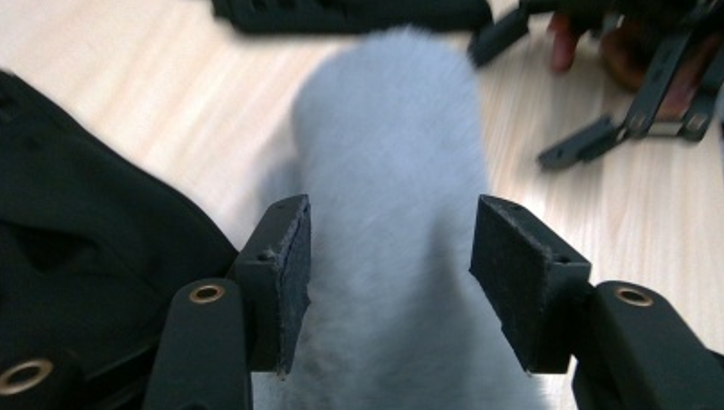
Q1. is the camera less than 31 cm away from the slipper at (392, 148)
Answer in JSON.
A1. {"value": true}

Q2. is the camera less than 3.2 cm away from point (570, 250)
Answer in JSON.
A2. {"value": false}

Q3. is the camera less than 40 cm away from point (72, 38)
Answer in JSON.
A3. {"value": true}

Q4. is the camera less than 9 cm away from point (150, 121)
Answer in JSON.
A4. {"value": false}

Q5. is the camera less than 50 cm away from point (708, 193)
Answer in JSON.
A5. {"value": true}

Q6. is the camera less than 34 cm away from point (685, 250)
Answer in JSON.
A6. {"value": true}

